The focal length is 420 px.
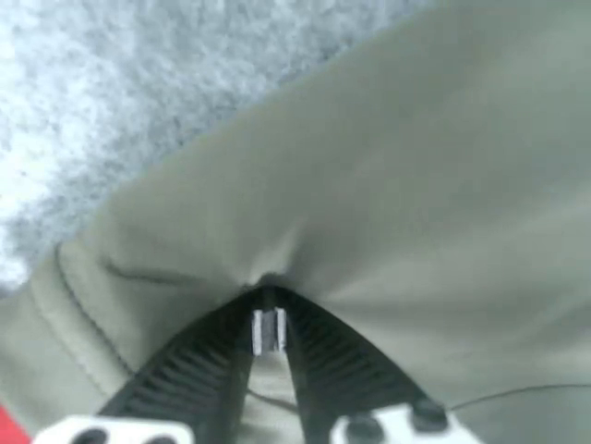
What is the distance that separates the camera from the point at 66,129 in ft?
0.287

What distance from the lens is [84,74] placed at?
0.082m

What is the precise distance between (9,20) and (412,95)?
87 millimetres

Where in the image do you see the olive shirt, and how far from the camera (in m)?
(416,185), 0.120 m

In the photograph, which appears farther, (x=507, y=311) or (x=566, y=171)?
(x=507, y=311)

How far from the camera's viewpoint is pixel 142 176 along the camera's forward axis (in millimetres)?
99

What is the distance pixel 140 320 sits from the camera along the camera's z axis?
0.136 m

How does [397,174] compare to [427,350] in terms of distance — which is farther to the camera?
[427,350]

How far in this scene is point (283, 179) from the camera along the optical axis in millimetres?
115

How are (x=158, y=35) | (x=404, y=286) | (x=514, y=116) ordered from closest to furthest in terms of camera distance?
(x=158, y=35), (x=514, y=116), (x=404, y=286)

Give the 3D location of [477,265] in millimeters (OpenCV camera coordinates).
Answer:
(60, 14, 137)

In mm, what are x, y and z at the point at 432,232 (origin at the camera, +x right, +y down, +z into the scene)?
(43, 3, 129)

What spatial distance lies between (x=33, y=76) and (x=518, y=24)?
10.6cm

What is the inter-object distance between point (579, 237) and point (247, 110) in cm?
11.2

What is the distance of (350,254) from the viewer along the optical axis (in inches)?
5.18

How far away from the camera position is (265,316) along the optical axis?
0.136 m

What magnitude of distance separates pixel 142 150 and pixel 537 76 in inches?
3.84

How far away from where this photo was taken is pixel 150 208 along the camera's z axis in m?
0.116
